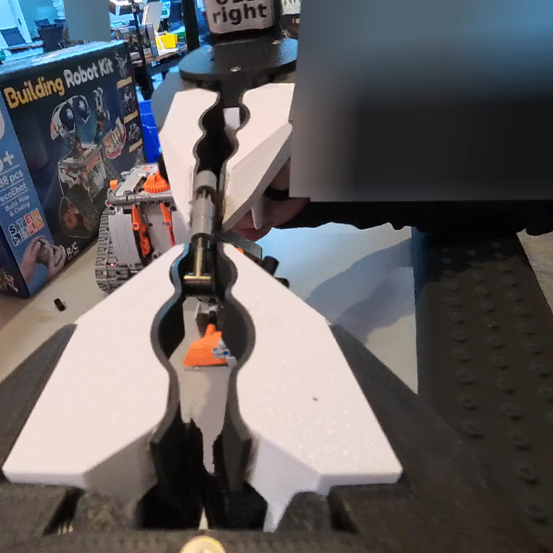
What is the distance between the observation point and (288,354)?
0.286 ft

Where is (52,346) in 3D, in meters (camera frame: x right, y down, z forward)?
(-0.049, 0.015, 0.080)

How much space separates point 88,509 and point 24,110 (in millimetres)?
455

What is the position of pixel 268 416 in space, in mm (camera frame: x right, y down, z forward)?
(-2, 25, 73)

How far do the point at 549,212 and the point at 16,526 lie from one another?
0.472m

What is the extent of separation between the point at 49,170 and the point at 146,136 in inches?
9.76

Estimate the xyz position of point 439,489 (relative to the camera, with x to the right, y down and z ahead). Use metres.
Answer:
(0.024, 0.033, 0.066)

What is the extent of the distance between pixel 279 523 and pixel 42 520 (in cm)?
3.4

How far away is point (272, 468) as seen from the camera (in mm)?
68

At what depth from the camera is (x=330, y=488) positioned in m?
0.063

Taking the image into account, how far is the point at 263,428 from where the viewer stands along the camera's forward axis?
70 millimetres

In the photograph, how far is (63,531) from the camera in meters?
0.054

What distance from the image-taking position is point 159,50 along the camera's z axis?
319.2cm

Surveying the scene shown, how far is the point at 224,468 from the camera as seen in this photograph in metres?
0.257

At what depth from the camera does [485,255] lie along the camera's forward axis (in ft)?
1.425

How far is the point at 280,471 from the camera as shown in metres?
0.067

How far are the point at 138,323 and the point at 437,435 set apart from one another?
6.4cm
